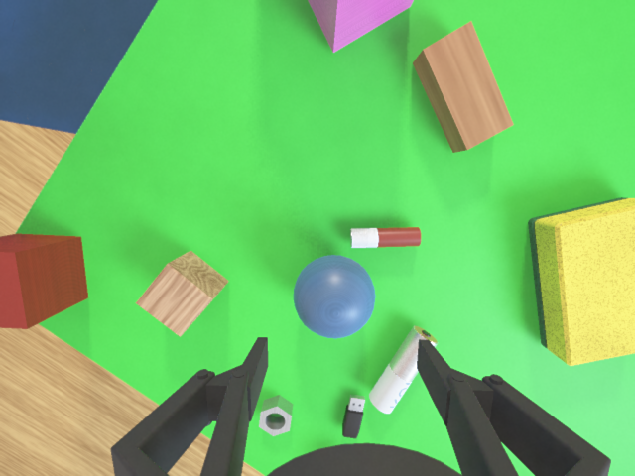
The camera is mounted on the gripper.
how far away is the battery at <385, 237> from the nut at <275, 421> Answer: 18.5 cm.
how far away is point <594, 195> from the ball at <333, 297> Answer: 20.9 cm.
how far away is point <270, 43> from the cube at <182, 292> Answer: 17.9 cm.
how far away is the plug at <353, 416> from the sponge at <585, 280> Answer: 20.0 cm.
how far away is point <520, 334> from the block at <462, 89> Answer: 19.5 cm.
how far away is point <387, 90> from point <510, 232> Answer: 14.0 cm.
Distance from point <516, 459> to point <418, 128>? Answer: 30.1 cm.
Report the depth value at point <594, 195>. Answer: 21.8 cm.
